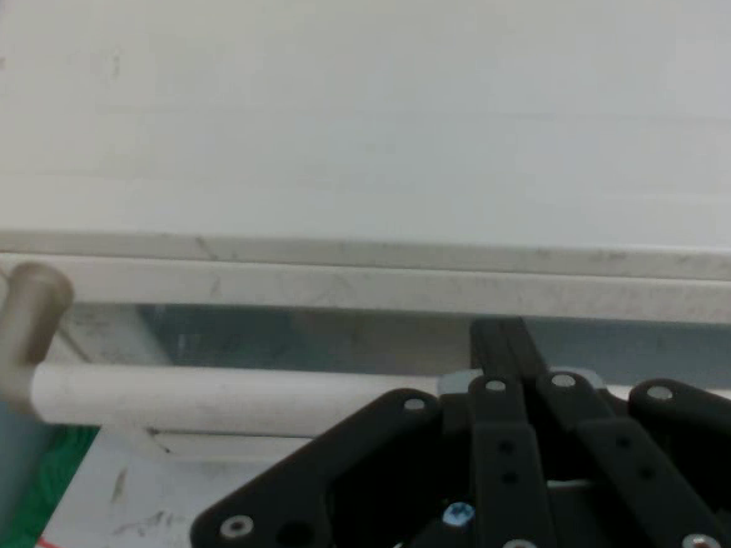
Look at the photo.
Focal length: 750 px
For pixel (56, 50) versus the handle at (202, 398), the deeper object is pixel (56, 50).
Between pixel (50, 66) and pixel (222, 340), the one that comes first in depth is pixel (50, 66).
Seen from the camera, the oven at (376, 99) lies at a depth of 27.8 centimeters.
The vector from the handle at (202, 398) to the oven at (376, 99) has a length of 12.3 centimeters.
